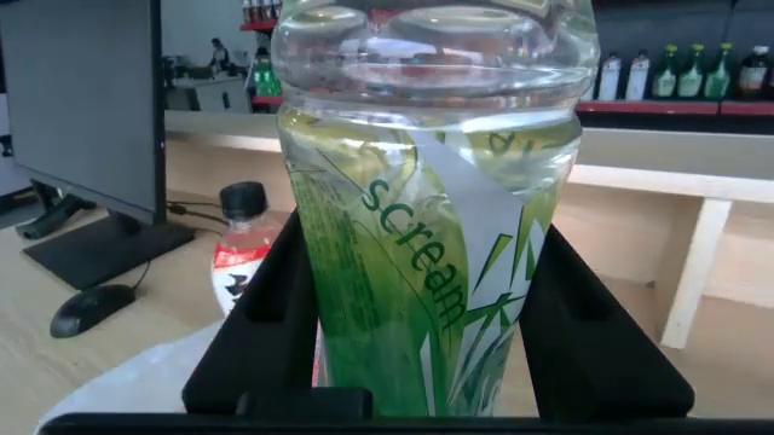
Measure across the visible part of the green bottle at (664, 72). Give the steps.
True span ≈ 17.1 cm
Endpoints: (664, 52), (664, 98)
Apparent span = 98 - 52 = 46 px
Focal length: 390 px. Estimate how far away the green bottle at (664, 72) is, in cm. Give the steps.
Distance = focal length * true span / apparent span = 390 * 17.1 / 46 = 145.0 cm
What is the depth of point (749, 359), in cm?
35.4
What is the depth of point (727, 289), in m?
0.42
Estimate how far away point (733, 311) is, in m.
0.41
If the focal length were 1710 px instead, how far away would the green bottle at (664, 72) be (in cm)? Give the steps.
Distance = focal length * true span / apparent span = 1710 * 17.1 / 46 = 635.7 cm
